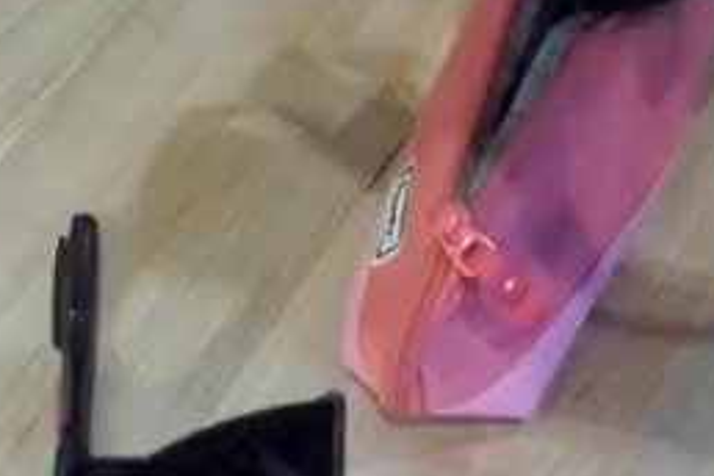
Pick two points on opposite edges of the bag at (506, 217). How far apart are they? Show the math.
Physical size ~ 14.7 cm
Endpoints: (410, 419), (601, 20)
Size in pixels = sqrt((601 - 410)**2 + (419 - 20)**2) = 442 px
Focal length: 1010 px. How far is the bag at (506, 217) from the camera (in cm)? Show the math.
Depth = focal length * physical size / size in pixels = 1010 * 14.7 / 442 = 33.6 cm
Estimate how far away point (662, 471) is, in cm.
36.7
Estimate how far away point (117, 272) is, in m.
0.399
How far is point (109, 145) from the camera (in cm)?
41.9
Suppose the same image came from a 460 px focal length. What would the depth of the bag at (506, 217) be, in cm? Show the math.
Depth = focal length * physical size / size in pixels = 460 * 14.7 / 442 = 15.3 cm
